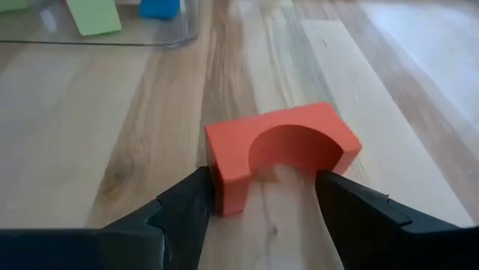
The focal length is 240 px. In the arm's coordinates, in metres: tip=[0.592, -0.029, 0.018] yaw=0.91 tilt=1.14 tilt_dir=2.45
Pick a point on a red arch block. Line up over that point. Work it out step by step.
Red arch block: at (300, 137)
Where the gripper would land: (264, 191)
Offset right in the image ≈ 0.014 m
Offset up in the image ≈ 0.015 m
Image right, in the arm's axes = (cos(yaw), sin(yaw)) = (cos(0.91), sin(0.91)) = (0.614, 0.790)
Image up, in the arm's axes = (-sin(yaw), cos(yaw)) = (-0.790, 0.614)
Move = offset right × image right + offset up × image up = 0.014 × (0.614, 0.790) + 0.015 × (-0.790, 0.614) = (-0.003, 0.020) m
Goal = tip + move = (0.592, -0.029) + (-0.003, 0.020) = (0.589, -0.009) m
Length of the move = √((-0.003)² + 0.020²) = 0.02022 m
Lined up before moving (within 0.02 m)? 0.02022 ≥ 0.02, so no
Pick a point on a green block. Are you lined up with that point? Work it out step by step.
Green block: at (95, 13)
Where the gripper would land: (264, 191)
Offset right in the image ≈ -0.125 m
Offset up in the image ≈ 0.130 m
Image right, in the arm's axes = (cos(yaw), sin(yaw)) = (cos(0.91), sin(0.91)) = (0.614, 0.790)
Image up, in the arm's axes = (-sin(yaw), cos(yaw)) = (-0.790, 0.614)
Move = offset right × image right + offset up × image up = -0.125 × (0.614, 0.790) + 0.130 × (-0.790, 0.614) = (-0.179, -0.019) m
Goal = tip + move = (0.592, -0.029) + (-0.179, -0.019) = (0.413, -0.048) m
Length of the move = √((-0.179)² + (-0.019)²) = 0.180 m
Lined up (within 0.02 m)? 0.180 ≥ 0.02, so no
